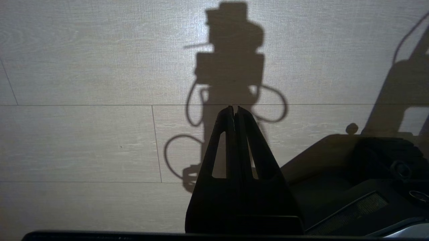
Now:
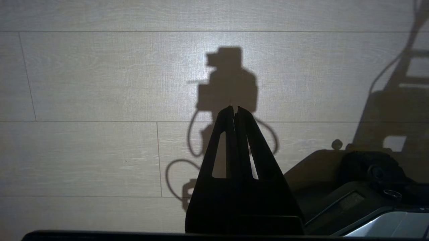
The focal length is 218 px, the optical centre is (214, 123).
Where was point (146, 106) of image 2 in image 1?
[139, 87]
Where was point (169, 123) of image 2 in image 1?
[165, 106]
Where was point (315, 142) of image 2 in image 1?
[328, 126]
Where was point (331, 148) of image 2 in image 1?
[345, 132]
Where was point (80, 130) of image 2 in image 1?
[68, 114]
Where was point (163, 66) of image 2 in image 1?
[155, 41]
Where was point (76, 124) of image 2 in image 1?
[63, 108]
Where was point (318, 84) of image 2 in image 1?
[337, 61]
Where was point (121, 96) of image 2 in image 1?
[110, 77]
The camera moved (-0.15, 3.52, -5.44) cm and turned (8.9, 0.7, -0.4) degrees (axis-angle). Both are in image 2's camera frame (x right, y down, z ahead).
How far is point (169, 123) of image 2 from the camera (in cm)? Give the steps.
Same point in image 1: (165, 106)
Lens distortion: small
Corrected for the turn = (165, 106) rotated by (-8.9, -0.7, 0.4) degrees = (162, 140)
Disparity in y = 140 - 123 = 17 px
Pixels from centre = 140 - 123 = 17 px
Depth = (focal length * move down - pixels from centre * move ahead) / disparity = (218 * 3.52 - 17 * (-5.44)) / 17 = (767.36 - (-92.48)) / 17 = 859.84 / 17 = 50.6 cm
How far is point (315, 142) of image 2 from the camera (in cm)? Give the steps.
Same point in image 1: (328, 126)
Lens distortion: small
Corrected for the turn = (328, 126) rotated by (-8.9, -0.7, 0.4) degrees = (326, 161)
Disparity in y = 161 - 142 = 19 px
Pixels from centre = 161 - 123 = 38 px
Depth = (focal length * move down - pixels from centre * move ahead) / disparity = (218 * 3.52 - 38 * (-5.44)) / 19 = (767.36 - (-206.72)) / 19 = 974.08 / 19 = 51.3 cm
